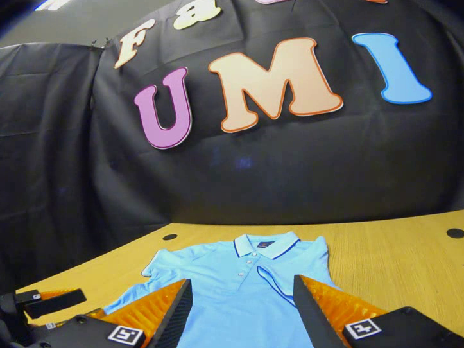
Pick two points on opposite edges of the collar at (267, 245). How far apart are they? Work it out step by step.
Real size ≈ 14.7 cm
Endpoints: (235, 248), (295, 244)
Size in pixels = √((295 − 235)² + (248 − 244)²) = 60 px
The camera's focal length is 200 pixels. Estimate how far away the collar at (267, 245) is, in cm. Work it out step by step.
Depth = focal length × real size ÷ size in pixels = 200 × 14.7 ÷ 60 = 49.0 cm
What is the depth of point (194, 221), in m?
0.76
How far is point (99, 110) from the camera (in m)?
0.77
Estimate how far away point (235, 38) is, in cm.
51.1
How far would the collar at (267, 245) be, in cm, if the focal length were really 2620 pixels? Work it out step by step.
Depth = focal length × real size ÷ size in pixels = 2620 × 14.7 ÷ 60 = 641.9 cm
